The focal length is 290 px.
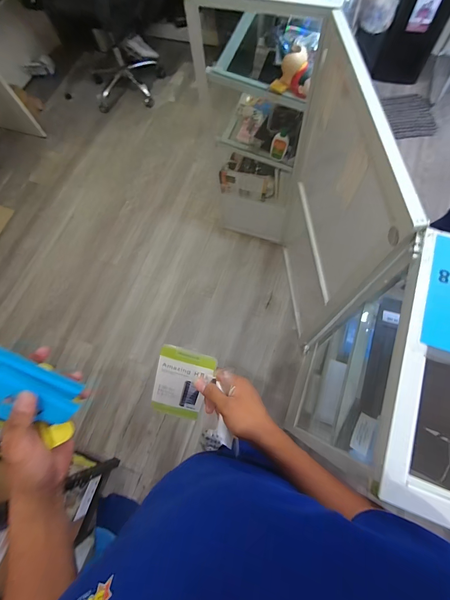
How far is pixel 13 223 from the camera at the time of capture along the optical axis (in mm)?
1796

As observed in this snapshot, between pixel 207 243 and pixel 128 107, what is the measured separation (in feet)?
4.23

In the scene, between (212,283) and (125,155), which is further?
(125,155)

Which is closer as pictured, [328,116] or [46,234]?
[328,116]

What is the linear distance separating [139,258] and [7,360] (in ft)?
4.66

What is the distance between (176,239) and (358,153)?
1.21 meters

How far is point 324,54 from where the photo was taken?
72.9cm

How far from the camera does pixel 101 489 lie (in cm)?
120.5

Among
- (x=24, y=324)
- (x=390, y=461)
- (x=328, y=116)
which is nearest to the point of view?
(x=390, y=461)

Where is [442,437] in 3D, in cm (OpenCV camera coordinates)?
(42.5, 26.9, 56.0)

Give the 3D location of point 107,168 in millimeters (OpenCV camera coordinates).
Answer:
(-792, -891, 1939)

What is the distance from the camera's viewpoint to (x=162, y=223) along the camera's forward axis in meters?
1.75

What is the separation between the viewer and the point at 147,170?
187.9 cm

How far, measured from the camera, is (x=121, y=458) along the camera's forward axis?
1.28m

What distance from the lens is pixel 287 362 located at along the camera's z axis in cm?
140.8

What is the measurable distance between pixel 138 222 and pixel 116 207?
215 mm

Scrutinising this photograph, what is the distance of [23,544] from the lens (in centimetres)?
30.5

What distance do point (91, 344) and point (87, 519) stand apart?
0.76m

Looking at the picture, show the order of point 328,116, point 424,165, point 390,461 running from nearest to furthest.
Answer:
1. point 390,461
2. point 328,116
3. point 424,165

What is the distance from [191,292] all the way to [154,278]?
232 mm

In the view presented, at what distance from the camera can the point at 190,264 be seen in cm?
162.9

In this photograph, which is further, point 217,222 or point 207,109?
point 207,109

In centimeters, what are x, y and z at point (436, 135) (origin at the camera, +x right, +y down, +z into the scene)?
(127.5, -99.6, 173.3)
